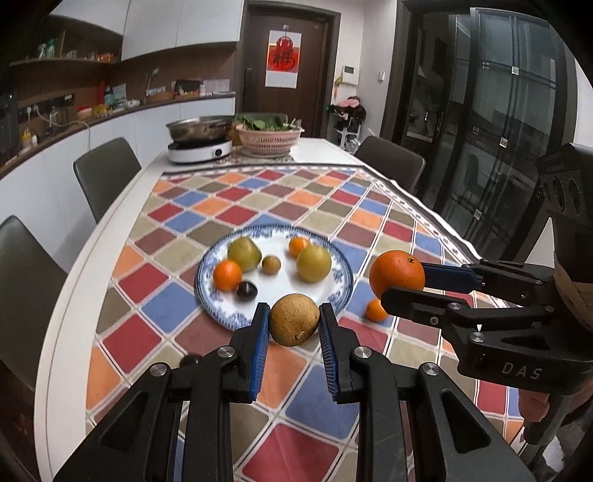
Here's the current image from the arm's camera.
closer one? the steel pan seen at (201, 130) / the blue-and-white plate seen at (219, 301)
the blue-and-white plate

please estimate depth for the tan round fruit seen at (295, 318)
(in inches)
4.1 inches

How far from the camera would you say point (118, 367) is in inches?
7.1 inches

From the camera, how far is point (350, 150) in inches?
77.7 inches

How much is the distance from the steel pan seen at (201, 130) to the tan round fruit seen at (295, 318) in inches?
29.4 inches

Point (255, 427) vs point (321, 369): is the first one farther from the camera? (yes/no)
no

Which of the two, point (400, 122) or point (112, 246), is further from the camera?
point (400, 122)

